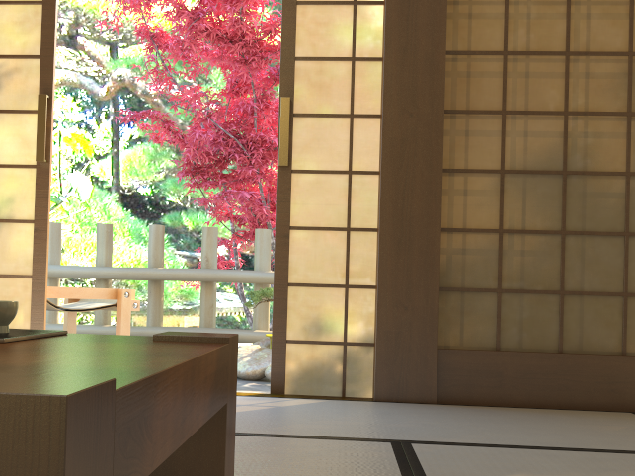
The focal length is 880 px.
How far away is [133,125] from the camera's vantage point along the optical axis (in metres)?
9.94

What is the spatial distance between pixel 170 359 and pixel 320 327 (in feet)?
9.18

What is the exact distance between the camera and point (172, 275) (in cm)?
634

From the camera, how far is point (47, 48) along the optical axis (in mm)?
3938

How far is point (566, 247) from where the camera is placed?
372cm

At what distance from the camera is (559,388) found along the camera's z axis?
363 centimetres

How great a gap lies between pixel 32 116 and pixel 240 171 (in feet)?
10.8

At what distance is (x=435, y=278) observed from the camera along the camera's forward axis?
3.63m

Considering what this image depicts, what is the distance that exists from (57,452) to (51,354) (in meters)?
0.52

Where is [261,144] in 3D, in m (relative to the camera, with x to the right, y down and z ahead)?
(-0.45, -0.74, 6.99)

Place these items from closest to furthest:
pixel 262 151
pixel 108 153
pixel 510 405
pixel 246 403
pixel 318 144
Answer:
pixel 246 403
pixel 510 405
pixel 318 144
pixel 262 151
pixel 108 153

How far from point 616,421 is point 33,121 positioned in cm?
275

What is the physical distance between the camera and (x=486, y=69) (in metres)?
3.78

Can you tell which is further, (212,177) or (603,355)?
(212,177)

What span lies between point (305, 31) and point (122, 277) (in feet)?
10.0

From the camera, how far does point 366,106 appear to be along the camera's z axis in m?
3.89

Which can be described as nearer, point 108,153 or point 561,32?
point 561,32

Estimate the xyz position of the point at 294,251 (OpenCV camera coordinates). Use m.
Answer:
(-0.10, 0.06, 3.86)

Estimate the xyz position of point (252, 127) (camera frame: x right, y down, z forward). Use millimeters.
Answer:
(-527, -885, 7070)

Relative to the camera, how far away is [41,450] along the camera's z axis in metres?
0.58

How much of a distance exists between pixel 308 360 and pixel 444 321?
61cm

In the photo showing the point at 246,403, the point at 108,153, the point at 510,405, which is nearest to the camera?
the point at 246,403

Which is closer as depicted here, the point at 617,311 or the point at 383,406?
the point at 383,406
